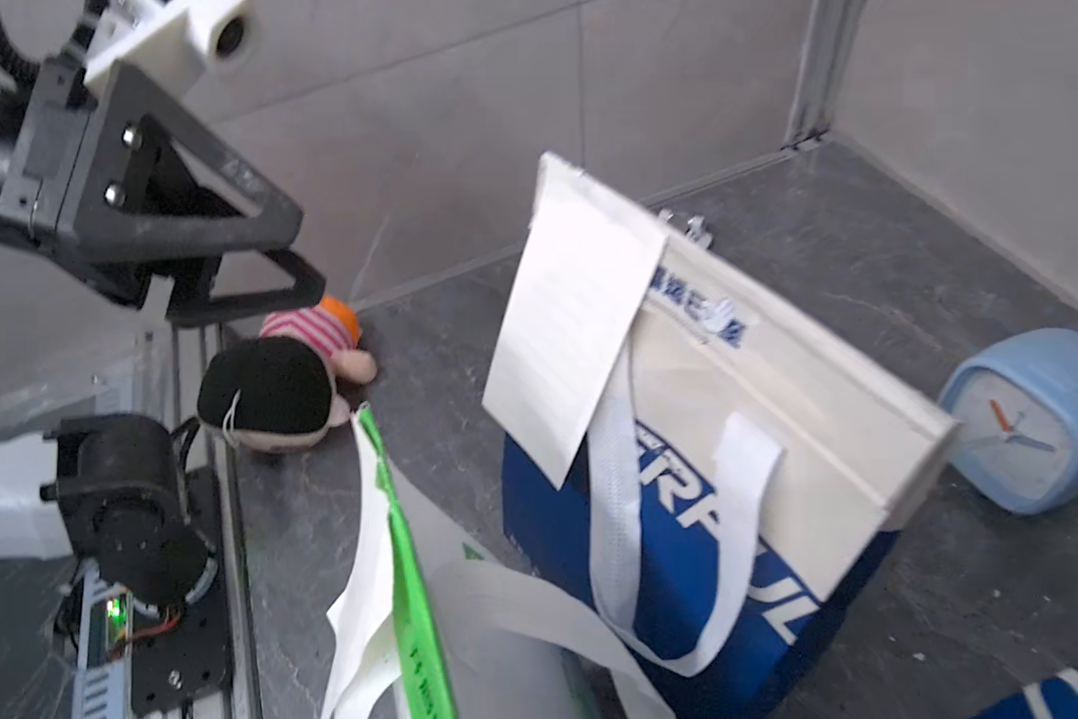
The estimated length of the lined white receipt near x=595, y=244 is 139 mm.
